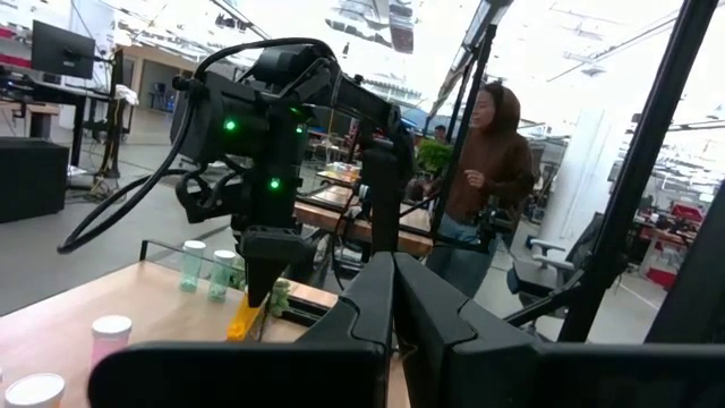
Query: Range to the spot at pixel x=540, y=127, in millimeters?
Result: 4682 millimeters.
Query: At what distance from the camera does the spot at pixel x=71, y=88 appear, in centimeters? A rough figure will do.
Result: 331 centimeters.
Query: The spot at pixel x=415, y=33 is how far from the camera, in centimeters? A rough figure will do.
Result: 452 centimeters.
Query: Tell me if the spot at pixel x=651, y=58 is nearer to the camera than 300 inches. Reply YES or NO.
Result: YES.
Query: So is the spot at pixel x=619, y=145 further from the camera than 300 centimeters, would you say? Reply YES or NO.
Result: YES.
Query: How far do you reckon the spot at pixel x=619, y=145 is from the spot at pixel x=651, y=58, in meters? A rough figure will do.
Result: 0.91 meters.
